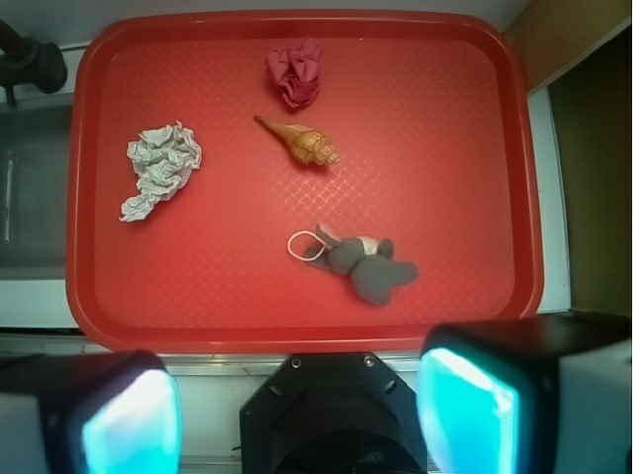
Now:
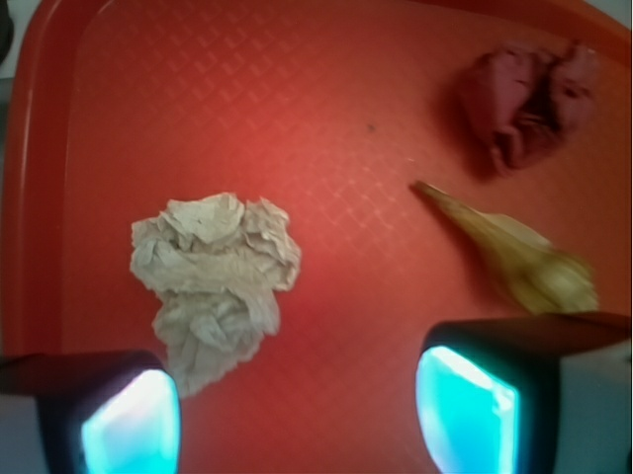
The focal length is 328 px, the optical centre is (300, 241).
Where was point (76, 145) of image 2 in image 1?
[103, 117]
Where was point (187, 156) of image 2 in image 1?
[152, 117]
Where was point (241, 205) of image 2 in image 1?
[171, 128]
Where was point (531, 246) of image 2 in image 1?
[298, 129]
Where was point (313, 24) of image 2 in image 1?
[206, 56]
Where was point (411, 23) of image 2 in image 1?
[252, 49]
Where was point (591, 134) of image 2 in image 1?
[354, 85]
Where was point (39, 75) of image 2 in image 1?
[87, 86]
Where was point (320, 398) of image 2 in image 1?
[218, 223]
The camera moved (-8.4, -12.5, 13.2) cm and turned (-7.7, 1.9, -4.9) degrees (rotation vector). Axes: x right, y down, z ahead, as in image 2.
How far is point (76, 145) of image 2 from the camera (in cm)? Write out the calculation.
Match in image 1: (103, 117)
Lens distortion: too large to triangulate
Depth by eye ~ 12.7 cm
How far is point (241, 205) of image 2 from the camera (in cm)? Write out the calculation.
Match in image 1: (171, 128)
Lens distortion: small
Corrected for the turn = (171, 128) rotated by (7.7, -1.9, 4.9) degrees = (163, 62)
Shift in y = 62 - 205 = -143 px
Pixels from centre = 62 - 241 = -179 px
Depth = (focal length * move down - pixels from centre * move ahead) / shift = (328 * (-12.5) - (-179) * 13.2) / (-143) = (-4100 - (-2362.8)) / (-143) = -1737.2 / (-143) = 12.1 cm
